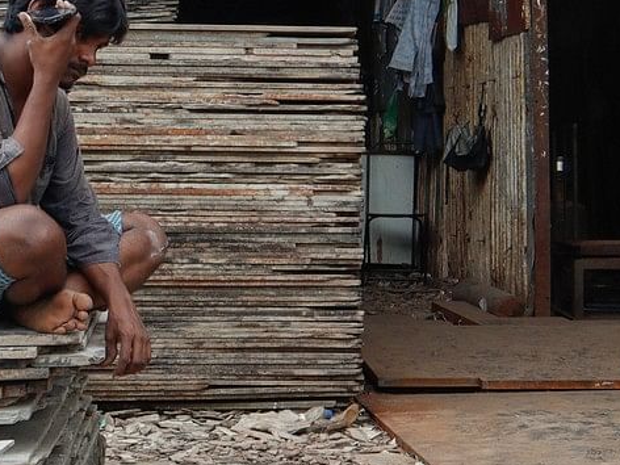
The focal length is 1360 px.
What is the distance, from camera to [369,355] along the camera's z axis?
6.95 metres

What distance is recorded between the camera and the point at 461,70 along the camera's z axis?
10549 mm

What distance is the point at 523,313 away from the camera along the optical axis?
870cm

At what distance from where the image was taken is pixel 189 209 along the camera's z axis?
235 inches

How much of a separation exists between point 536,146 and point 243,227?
3168 millimetres

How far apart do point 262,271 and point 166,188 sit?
56 centimetres

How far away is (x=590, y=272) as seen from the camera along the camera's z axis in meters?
12.2

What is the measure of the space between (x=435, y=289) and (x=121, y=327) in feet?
24.9

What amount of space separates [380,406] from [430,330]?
211cm

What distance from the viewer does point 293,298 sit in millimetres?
6009

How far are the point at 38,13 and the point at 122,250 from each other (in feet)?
3.38

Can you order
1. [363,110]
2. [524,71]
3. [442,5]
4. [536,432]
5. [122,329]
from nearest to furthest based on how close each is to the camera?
[122,329], [536,432], [363,110], [524,71], [442,5]

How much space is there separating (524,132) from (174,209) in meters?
3.37

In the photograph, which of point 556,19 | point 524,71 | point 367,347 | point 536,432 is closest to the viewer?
point 536,432

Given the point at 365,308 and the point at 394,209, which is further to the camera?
the point at 394,209

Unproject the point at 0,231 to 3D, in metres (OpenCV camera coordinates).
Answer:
(-0.80, 0.00, 3.53)

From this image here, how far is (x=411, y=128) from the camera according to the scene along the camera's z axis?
12.3 meters

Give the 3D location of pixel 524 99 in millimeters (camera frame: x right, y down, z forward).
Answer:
(1377, -854, 8670)

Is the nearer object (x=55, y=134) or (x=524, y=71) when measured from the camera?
(x=55, y=134)

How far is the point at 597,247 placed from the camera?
8946 millimetres

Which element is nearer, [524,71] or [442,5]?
[524,71]

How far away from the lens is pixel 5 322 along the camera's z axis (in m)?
3.81

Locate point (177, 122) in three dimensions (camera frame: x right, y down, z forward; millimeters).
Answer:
(-582, -484, 6036)
